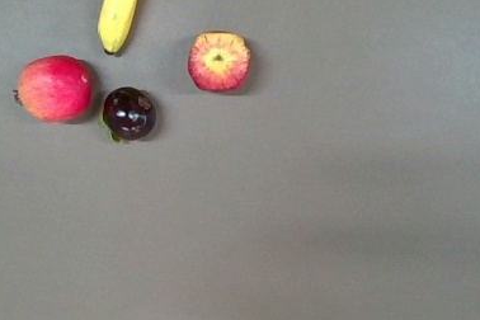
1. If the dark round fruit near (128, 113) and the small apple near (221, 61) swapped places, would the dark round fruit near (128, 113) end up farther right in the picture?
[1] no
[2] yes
[2] yes
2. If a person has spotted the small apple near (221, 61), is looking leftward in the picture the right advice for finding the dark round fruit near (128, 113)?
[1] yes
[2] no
[1] yes
